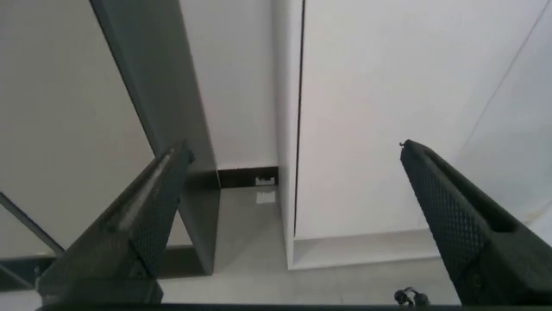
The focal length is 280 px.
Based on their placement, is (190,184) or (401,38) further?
(190,184)

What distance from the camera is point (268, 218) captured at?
77.8 cm

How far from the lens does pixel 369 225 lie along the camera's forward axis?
56.4 cm

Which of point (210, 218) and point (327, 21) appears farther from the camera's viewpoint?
point (210, 218)

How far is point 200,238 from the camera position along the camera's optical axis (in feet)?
1.943

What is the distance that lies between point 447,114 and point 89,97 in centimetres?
46.4

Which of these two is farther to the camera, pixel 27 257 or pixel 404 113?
pixel 27 257

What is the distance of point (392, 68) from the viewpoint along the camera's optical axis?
33.4cm

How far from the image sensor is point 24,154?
38.3 centimetres

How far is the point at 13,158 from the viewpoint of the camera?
38.6 centimetres

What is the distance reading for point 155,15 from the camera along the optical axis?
416mm

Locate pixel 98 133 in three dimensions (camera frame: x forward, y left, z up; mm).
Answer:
(370, 233, 34)

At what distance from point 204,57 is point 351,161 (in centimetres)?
38.2

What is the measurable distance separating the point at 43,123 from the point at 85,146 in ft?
0.174

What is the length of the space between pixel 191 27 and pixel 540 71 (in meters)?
0.562

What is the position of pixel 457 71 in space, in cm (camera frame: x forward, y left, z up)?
(34.2, -22.5, 10.8)

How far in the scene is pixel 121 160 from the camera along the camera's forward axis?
0.404m

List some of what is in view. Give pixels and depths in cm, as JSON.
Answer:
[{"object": "floor", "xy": [250, 258], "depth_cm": 69.6}, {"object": "dark panel", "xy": [165, 104], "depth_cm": 43.4}]
